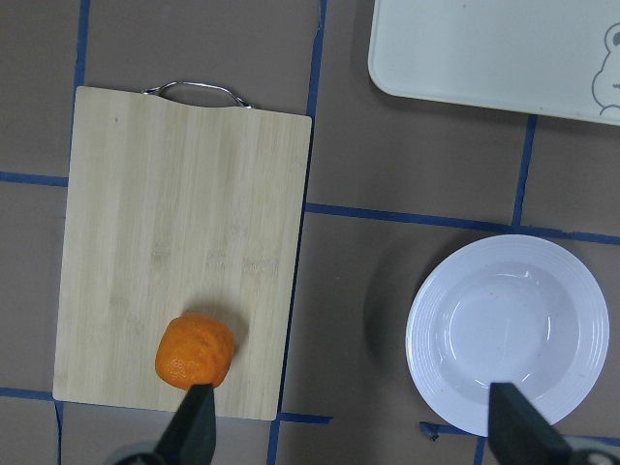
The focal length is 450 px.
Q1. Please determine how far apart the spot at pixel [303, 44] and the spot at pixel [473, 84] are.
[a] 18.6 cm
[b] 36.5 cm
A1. a

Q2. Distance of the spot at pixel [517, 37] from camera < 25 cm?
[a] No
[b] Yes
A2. a

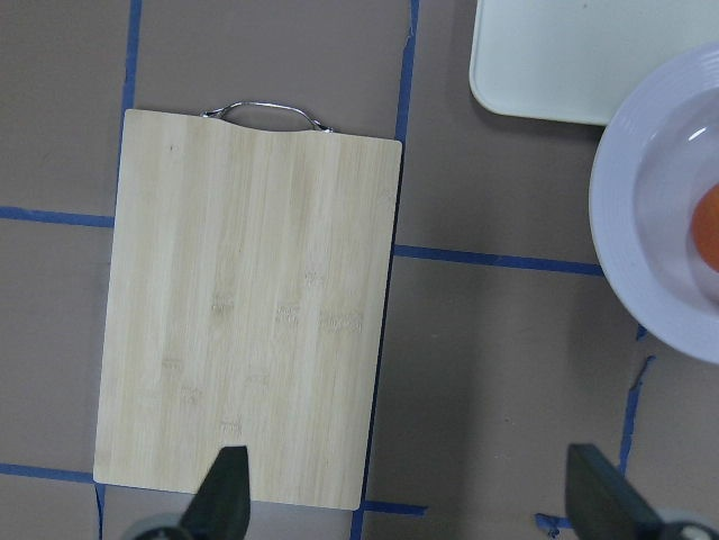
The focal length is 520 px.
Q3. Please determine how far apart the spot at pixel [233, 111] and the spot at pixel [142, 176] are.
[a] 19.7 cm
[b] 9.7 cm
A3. b

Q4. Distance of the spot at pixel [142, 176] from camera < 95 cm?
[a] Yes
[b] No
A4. a

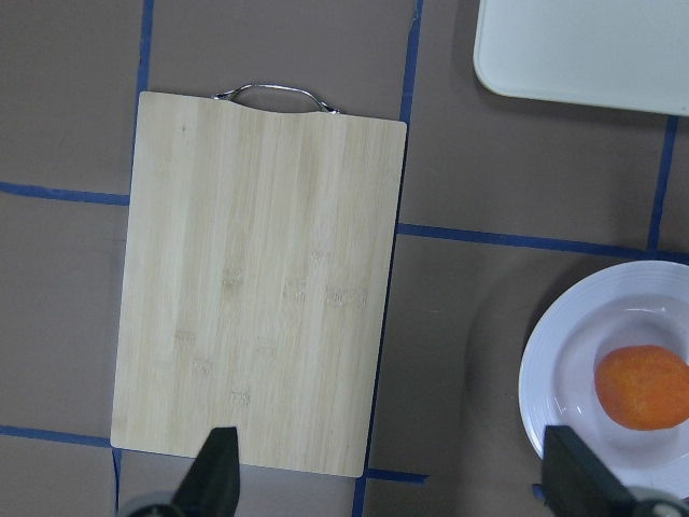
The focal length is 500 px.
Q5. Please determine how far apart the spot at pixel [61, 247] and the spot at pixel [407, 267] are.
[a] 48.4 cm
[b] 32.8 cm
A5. b

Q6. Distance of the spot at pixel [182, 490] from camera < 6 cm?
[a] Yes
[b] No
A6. b

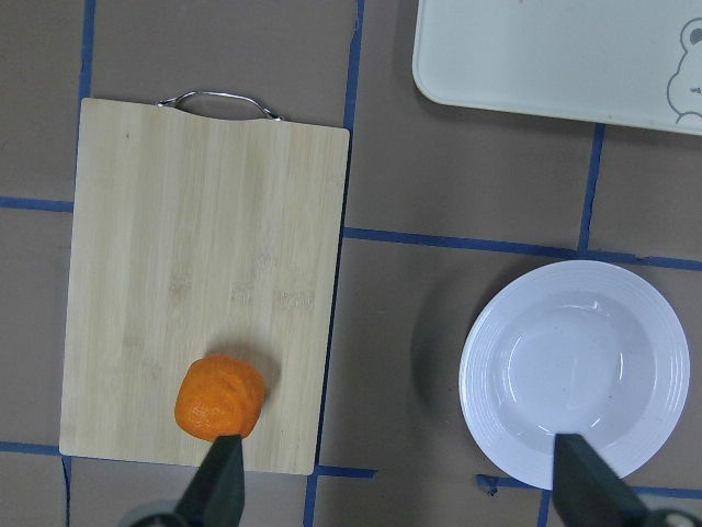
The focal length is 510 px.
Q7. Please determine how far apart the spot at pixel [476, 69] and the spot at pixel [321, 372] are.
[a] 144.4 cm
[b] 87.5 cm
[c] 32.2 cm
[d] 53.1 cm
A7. c

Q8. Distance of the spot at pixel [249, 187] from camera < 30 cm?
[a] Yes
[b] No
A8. b

